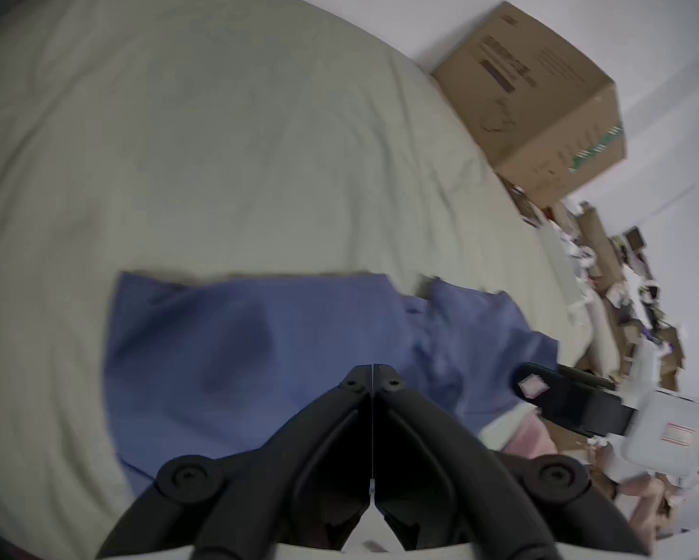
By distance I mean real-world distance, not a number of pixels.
- What's the straight distance from the spot at pixel (411, 407) over to the spot at pixel (300, 302)? Answer in a sentence.
- The distance from the spot at pixel (411, 407) to the spot at pixel (300, 302) is 0.124 meters.
- Are the camera and the spot at pixel (536, 423) more than 0.7 meters apart? Yes or no?
- no
- How far away does the spot at pixel (300, 302) sit from the point where this was shot? Answer in a sentence.
- Relative to the camera, the spot at pixel (300, 302) sits at a depth of 0.186 meters.
- the spot at pixel (577, 249) vs the spot at pixel (192, 171), which is further away
Answer in a sentence.
- Of the spot at pixel (577, 249) and the spot at pixel (192, 171), the one sitting further away is the spot at pixel (577, 249).
- So how far away from us is the spot at pixel (273, 292) in this picture? Answer in a sentence.
- The spot at pixel (273, 292) is at a depth of 0.179 meters.
- Depth check: which is nearer the camera, the spot at pixel (304, 388) or the spot at pixel (411, 407)? Answer in a sentence.
- Of the two, the spot at pixel (304, 388) and the spot at pixel (411, 407), the one nearest the camera is the spot at pixel (411, 407).
- How distant is the spot at pixel (273, 292) from the spot at pixel (192, 171)? Answer in a sentence.
- The real-world distance between the spot at pixel (192, 171) and the spot at pixel (273, 292) is approximately 0.118 meters.
- how far away is the spot at pixel (304, 388) from the spot at pixel (536, 423)
Answer in a sentence.
- The direct distance between the spot at pixel (536, 423) and the spot at pixel (304, 388) works out to 0.359 meters.
